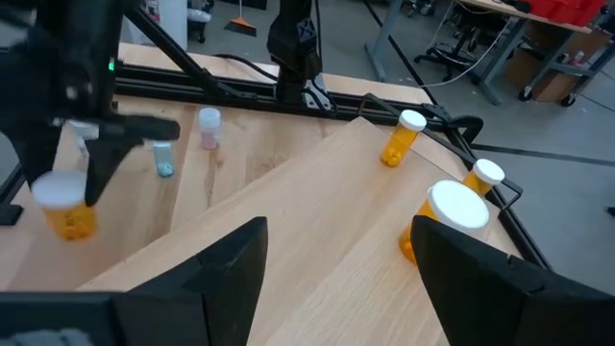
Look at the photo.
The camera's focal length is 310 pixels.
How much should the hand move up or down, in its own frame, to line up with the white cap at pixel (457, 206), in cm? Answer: 4.6 cm down
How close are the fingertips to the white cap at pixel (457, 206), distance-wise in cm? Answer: about 15.4 cm
